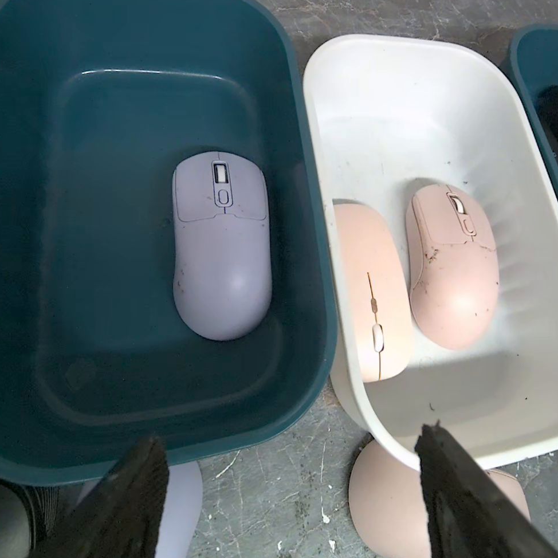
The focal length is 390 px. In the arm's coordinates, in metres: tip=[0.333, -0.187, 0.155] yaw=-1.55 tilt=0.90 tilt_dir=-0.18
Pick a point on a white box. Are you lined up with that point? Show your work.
White box: at (400, 47)
Where the gripper would land, going straight down: (253, 443)
Error right in the image ≈ 0.093 m
Error up in the image ≈ 0.227 m
Image right, in the arm's axes = (cos(yaw), sin(yaw)) = (cos(-1.55), sin(-1.55)) = (0.021, -1.000)
Image up, in the arm's axes = (-sin(yaw), cos(yaw)) = (1.000, 0.021)
Move = error right × image right + error up × image up = 0.093 × (0.021, -1.000) + 0.227 × (1.000, 0.021) = (0.229, -0.088) m
Goal = tip + move = (0.333, -0.187) + (0.229, -0.088) = (0.562, -0.275) m
Length of the move = √(0.229² + (-0.088)²) = 0.245 m
Lined up (within 0.02 m)? 0.245 ≥ 0.02, so no
